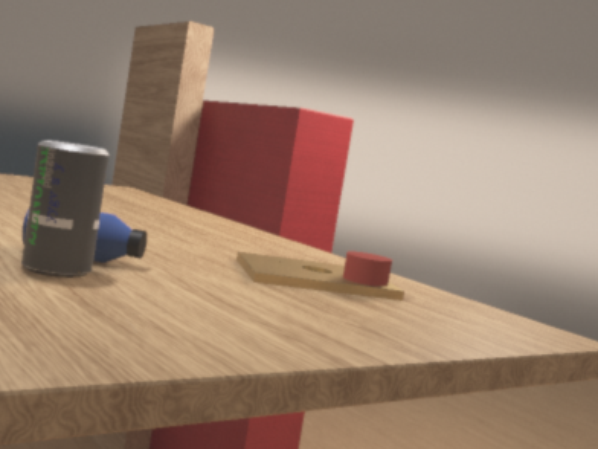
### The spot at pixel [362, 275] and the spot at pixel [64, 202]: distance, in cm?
35.2

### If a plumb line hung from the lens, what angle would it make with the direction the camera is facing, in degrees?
84

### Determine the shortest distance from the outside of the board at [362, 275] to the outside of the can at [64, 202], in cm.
18.2

